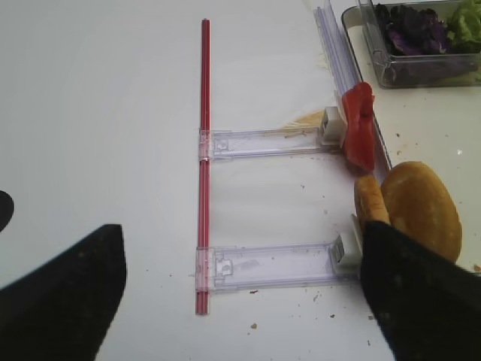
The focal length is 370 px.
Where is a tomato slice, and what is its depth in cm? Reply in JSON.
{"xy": [358, 101], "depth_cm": 35.4}
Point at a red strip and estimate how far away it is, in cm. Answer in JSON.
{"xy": [204, 169], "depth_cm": 39.1}
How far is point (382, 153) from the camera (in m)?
0.38
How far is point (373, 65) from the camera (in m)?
0.45
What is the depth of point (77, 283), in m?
0.09
